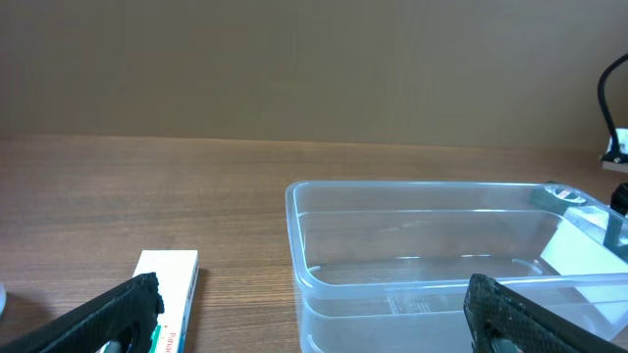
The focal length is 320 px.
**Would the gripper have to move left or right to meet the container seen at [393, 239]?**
right

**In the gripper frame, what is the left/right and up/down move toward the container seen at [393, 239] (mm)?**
right 85 millimeters / down 140 millimeters

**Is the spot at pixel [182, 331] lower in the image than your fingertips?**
yes

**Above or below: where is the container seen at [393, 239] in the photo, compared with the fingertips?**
above

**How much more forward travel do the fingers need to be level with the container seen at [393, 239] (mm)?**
approximately 209 millimeters

